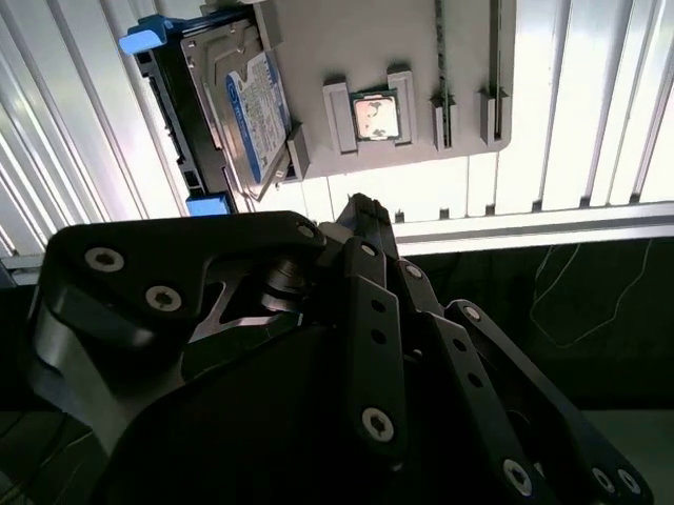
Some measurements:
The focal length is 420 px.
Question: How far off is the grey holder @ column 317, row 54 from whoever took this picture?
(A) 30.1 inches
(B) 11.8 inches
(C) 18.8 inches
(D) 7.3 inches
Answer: B

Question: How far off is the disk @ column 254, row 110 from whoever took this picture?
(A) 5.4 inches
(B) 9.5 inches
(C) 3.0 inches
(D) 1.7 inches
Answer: B

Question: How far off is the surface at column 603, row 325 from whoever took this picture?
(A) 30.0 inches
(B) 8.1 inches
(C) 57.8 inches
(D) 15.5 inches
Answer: C

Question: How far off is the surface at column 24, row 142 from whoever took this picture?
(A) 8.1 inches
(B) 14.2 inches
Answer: B

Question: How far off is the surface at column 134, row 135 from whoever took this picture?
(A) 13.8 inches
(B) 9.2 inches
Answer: A

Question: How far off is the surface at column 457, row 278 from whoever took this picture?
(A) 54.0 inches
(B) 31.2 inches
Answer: A

